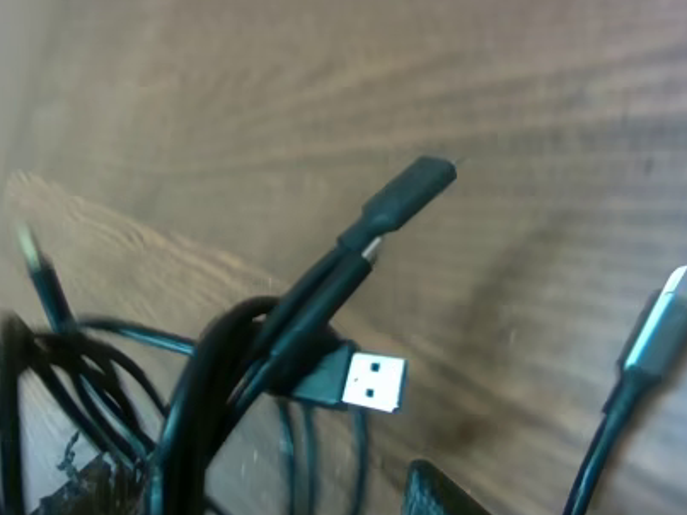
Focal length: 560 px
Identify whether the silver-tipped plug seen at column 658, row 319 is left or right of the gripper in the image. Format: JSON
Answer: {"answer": "right"}
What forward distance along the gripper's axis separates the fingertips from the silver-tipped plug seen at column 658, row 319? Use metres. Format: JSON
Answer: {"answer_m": 0.065}
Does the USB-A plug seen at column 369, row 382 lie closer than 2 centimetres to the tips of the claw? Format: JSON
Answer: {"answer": false}
